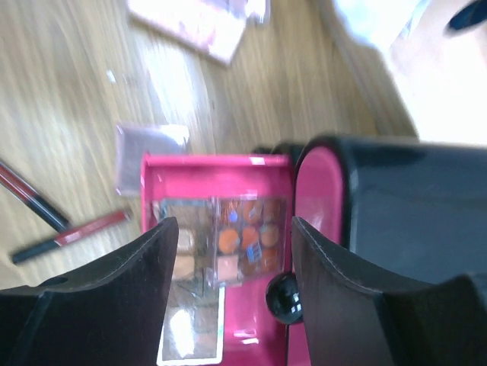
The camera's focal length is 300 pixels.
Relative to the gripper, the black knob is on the right.
